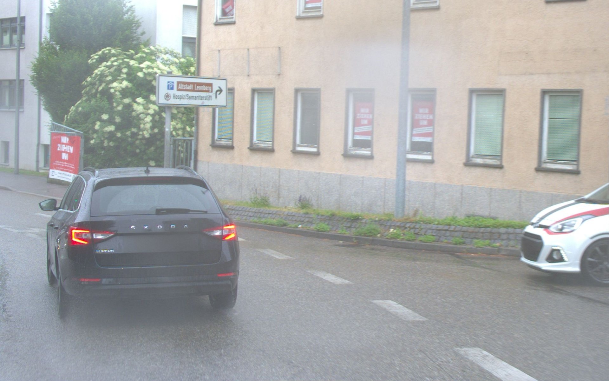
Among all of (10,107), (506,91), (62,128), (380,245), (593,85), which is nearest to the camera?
(380,245)

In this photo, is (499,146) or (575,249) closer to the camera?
(575,249)

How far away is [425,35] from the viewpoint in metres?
23.0

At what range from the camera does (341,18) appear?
82.0 feet

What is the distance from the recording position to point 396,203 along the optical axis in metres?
23.7

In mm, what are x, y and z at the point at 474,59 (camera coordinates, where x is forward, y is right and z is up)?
(21956, 3485, 2557)

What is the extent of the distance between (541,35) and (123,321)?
1314 cm

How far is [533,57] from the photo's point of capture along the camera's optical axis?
2084 cm

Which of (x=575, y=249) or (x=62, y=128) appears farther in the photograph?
(x=62, y=128)

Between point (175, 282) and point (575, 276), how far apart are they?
578cm

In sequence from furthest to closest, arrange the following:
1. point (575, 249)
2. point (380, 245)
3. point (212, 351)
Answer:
point (380, 245)
point (575, 249)
point (212, 351)

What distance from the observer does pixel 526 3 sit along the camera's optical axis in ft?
68.6

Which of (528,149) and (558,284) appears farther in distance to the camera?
(528,149)

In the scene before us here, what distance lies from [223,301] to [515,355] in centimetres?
264

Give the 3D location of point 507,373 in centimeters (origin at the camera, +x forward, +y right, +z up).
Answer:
(808, 152, -138)

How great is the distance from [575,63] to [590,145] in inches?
60.7

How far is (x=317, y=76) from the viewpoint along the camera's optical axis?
84.2 ft

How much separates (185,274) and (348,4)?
52.1 feet

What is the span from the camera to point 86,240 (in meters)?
9.77

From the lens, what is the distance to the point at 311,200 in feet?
75.3

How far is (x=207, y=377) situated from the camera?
25.7ft

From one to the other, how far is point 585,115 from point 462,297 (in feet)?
29.2

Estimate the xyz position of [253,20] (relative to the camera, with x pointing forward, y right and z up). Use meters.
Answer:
(27.43, -1.23, 4.15)
